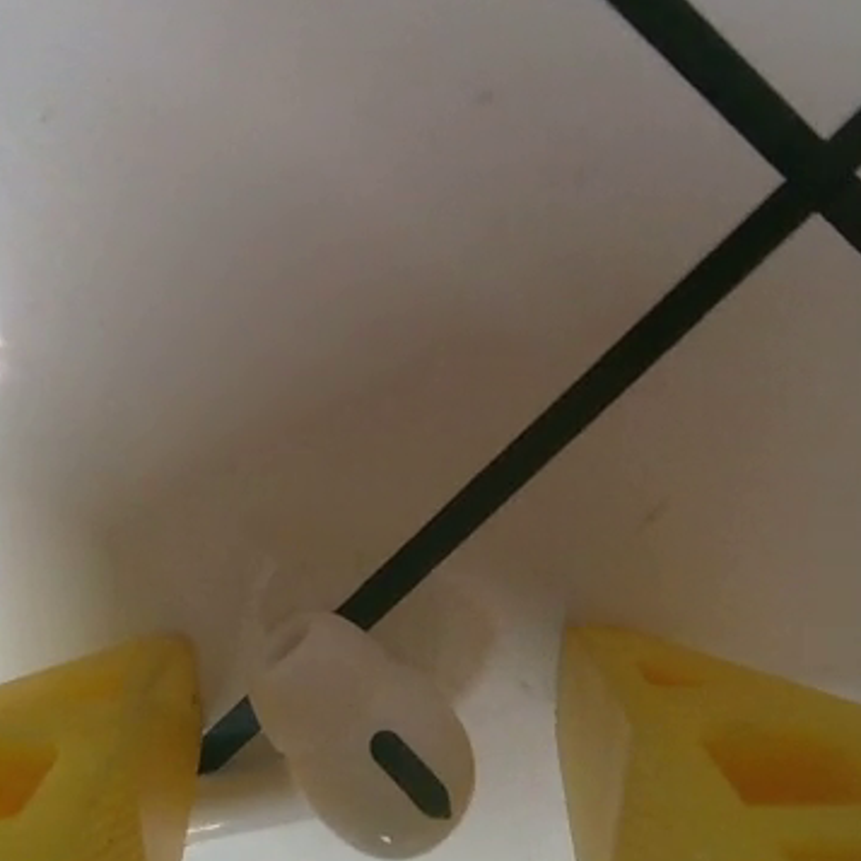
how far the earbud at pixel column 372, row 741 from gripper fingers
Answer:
1.0 cm away.
